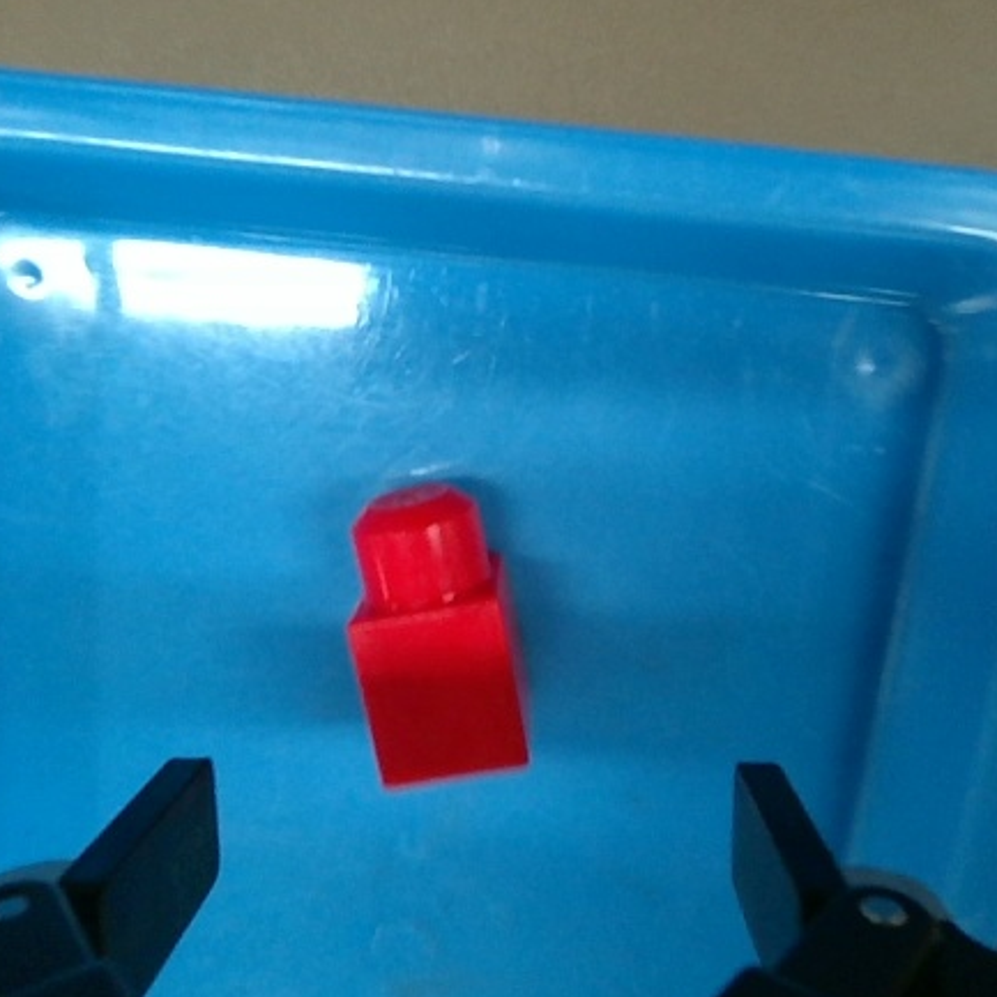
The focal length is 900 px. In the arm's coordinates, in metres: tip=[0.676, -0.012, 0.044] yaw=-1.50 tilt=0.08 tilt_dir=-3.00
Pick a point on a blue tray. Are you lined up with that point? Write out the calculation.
Blue tray: at (781, 411)
Going straight down, the gripper lands at: (479, 761)
Offset right in the picture ~ 0.067 m
Offset up in the picture ~ 0.069 m
Picture right, in the arm's axes = (cos(yaw), sin(yaw)) = (cos(-1.50), sin(-1.50)) = (0.071, -0.997)
Picture up, in the arm's axes = (-sin(yaw), cos(yaw)) = (0.997, 0.071)
Move = offset right * picture right + offset up * picture up = 0.067 * (0.071, -0.997) + 0.069 * (0.997, 0.071) = (0.074, -0.062) m
New position = tip + move = (0.676, -0.012) + (0.074, -0.062) = (0.750, -0.074) m
Length of the move = sqrt(0.074**2 + (-0.062)**2) = 0.097 m
Lined up (within 0.02 m)? 0.097 >= 0.02, so no
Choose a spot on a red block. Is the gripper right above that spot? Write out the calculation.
Red block: at (434, 643)
Going straight down, the gripper lands at: (479, 761)
Offset right in the picture ~ -0.009 m
Offset up in the picture ~ 0.027 m
Picture right, in the arm's axes = (cos(yaw), sin(yaw)) = (cos(-1.50), sin(-1.50)) = (0.071, -0.997)
Picture up, in the arm's axes = (-sin(yaw), cos(yaw)) = (0.997, 0.071)
Move = offset right * picture right + offset up * picture up = -0.009 * (0.071, -0.997) + 0.027 * (0.997, 0.071) = (0.026, 0.011) m
New position = tip + move = (0.676, -0.012) + (0.026, 0.011) = (0.702, -0.001) m
Length of the move = sqrt(0.026**2 + 0.011**2) = 0.028 m
Lined up (within 0.02 m)? 0.028 >= 0.02, so no
